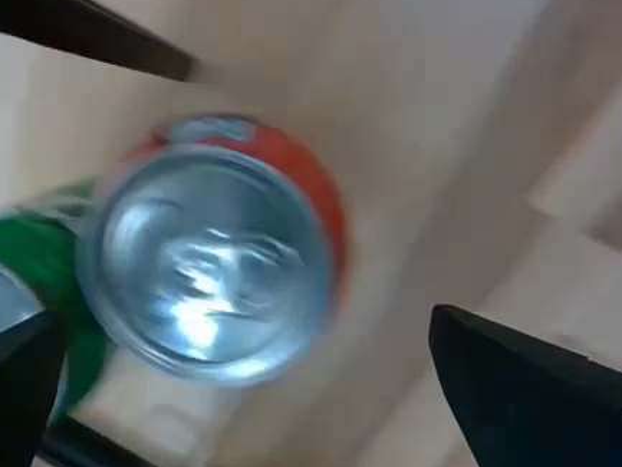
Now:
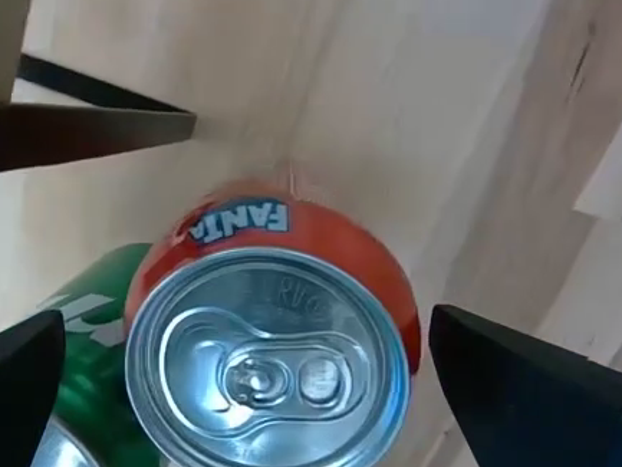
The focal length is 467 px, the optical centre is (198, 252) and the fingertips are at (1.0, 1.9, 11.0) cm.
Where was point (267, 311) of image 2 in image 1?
[218, 210]
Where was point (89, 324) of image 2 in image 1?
[64, 214]
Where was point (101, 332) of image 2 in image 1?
[73, 223]
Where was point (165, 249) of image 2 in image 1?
[140, 144]
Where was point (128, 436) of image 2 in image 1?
[87, 325]
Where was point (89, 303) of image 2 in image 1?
[69, 204]
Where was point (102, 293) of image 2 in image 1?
[78, 196]
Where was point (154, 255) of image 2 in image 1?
[130, 151]
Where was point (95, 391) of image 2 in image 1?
[59, 267]
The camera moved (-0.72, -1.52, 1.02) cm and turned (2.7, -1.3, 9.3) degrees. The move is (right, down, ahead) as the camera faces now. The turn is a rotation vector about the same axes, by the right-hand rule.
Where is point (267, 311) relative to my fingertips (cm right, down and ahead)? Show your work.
Match in image 1: (218, 210)
Lens distortion: small
Corrected for the turn = (218, 210) rotated by (-2.7, 1.3, -9.3) degrees = (223, 228)
Disparity in y = 228 - 311 = -83 px
Pixels from centre = 228 - 252 = -24 px
Depth = (focal length × move down - pixels from centre × move ahead) / disparity = (467 × (-1.52) - (-24) × 1.02) / (-83) = (-709.84 - (-24.48)) / (-83) = -685.36 / (-83) = 8.3 cm
Right of the camera = (x - centre x) × depth / focal length = (267 - 198) × 8.3 / 467 = 1.2 cm
Down from the camera = (y - centre y) × depth / focal length = (311 - 252) × 8.3 / 467 = 1.0 cm
Offset = (right, down, depth) - fingertips = (1.2, 1.0, 8.3) - (1.0, 1.9, 11.0) = (0.2, -0.9, -2.7) cm
Would the fingertips close on that exact spot? maybe
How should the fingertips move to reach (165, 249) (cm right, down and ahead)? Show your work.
Match in image 1: (140, 144)
Lens distortion: small
Corrected for the turn = (140, 144) rotated by (-2.7, 1.3, -9.3) degrees = (136, 177)
Disparity in y = 177 - 249 = -72 px
Pixels from centre = 177 - 252 = -75 px
Depth = (focal length × move down - pixels from centre × move ahead) / disparity = (467 × (-1.52) - (-75) × 1.02) / (-72) = (-709.84 - (-76.5)) / (-72) = -633.34 / (-72) = 8.8 cm
Right of the camera = (x - centre x) × depth / focal length = (165 - 198) × 8.8 / 467 = -0.6 cm
Down from the camera = (y - centre y) × depth / focal length = (249 - 252) × 8.8 / 467 = -0.1 cm
Offset = (right, down, depth) - fingertips = (-0.6, -0.1, 8.8) - (1.0, 1.9, 11.0) = (-1.6, -2.0, -2.2) cm
Would the fingertips close on that exact spot? no
